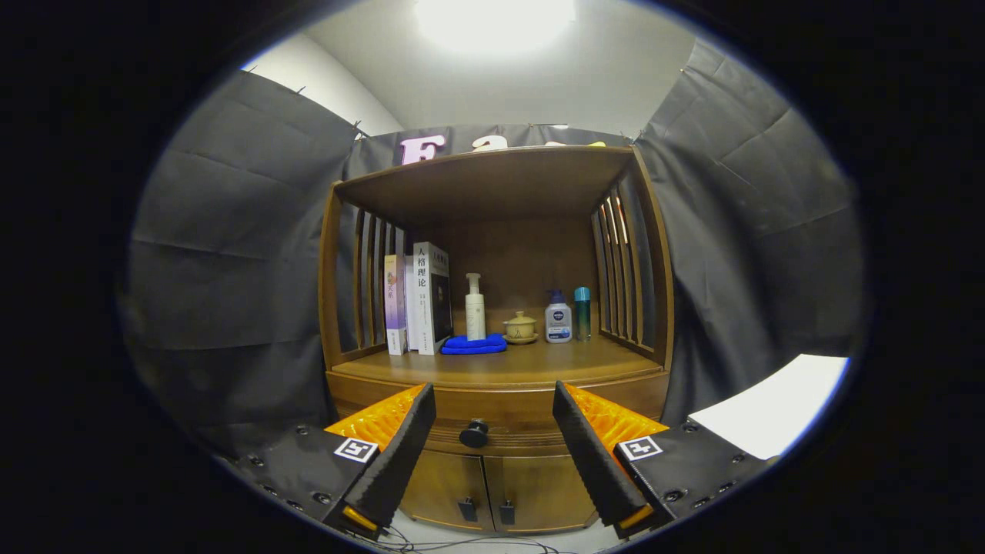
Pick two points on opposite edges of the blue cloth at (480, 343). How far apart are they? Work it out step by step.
Physical size ≈ 12.9 cm
Opposite edges: (442, 346), (505, 342)
Size in the image = sqrt((505 - 442)^2 + (346 - 342)^2) = 63 px
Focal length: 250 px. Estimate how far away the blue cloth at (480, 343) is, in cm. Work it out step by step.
Distance = focal length * physical size / size in the image = 250 * 12.9 / 63 = 51.2 cm
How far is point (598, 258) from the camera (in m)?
0.61
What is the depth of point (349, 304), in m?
0.89
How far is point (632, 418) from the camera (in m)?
0.09
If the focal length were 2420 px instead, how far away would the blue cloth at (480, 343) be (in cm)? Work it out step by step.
Distance = focal length * physical size / size in the image = 2420 * 12.9 / 63 = 495.5 cm
